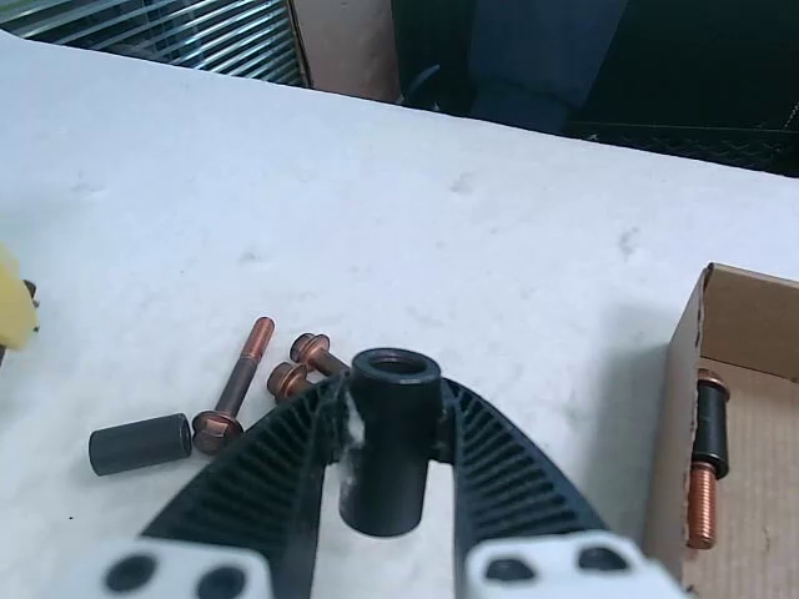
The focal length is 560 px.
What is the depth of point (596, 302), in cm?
29.4
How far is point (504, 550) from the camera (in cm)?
7.7
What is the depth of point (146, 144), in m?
0.42
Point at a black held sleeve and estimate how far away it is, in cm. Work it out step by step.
Pixel: (390, 431)
Endpoints: (388, 536), (401, 350)
Apparent size = √((401 - 388)² + (536 - 350)²) = 186 px
True size ≈ 4.3 cm
Distance from the camera = focal length · true size / apparent size = 560 · 4.3 / 186 = 12.9 cm
